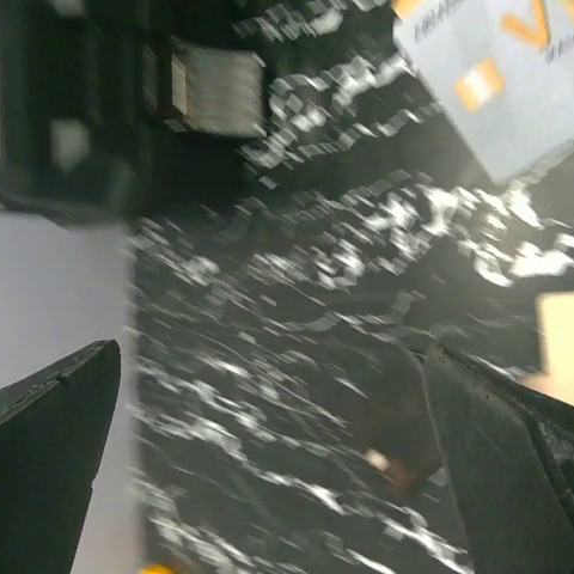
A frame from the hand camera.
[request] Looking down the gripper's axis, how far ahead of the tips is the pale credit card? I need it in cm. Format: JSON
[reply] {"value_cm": 3.8}
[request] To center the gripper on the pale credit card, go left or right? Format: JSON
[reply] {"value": "right"}
